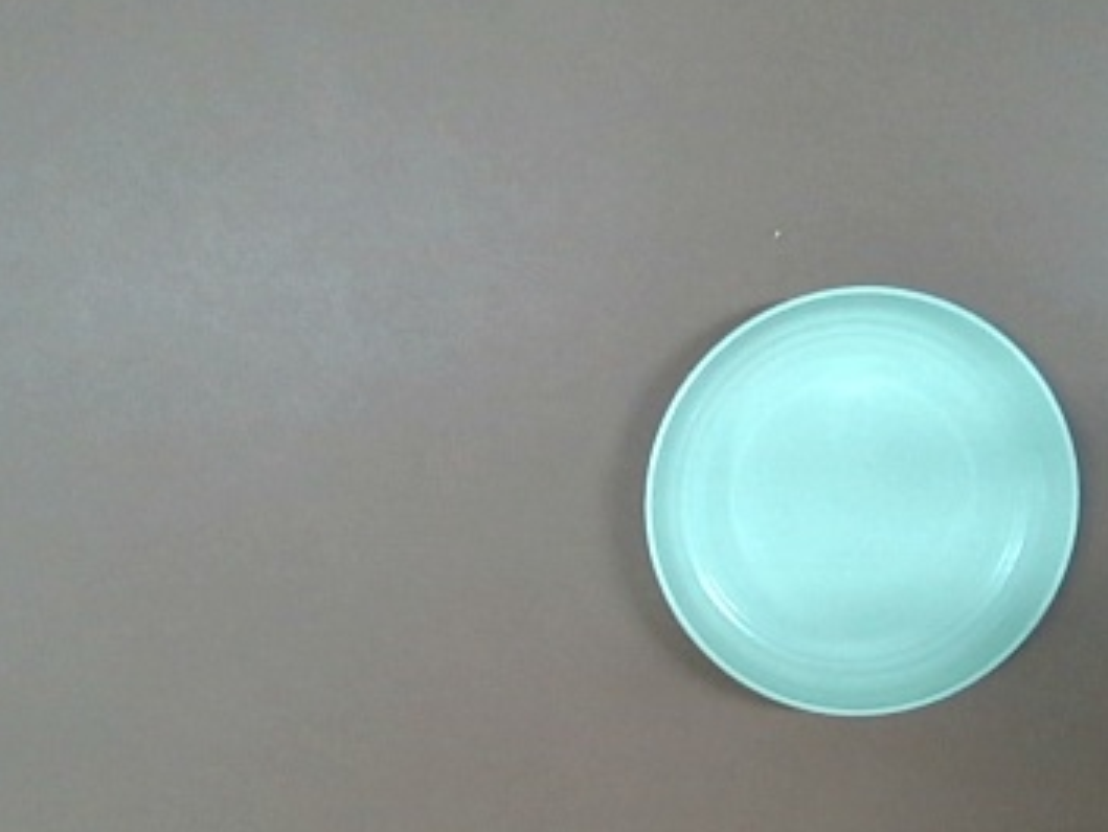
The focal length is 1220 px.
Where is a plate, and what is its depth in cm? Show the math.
Pixel: (864, 459)
Edges: (708, 655), (1014, 349)
Size in the image = sqrt((1014 - 708)**2 + (655 - 349)**2) = 433 px
Actual size ~ 18.6 cm
Distance = focal length * actual size / size in the image = 1220 * 18.6 / 433 = 52.4 cm
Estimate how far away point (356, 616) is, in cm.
55.7
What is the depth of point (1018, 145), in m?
0.519
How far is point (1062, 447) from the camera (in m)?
0.517
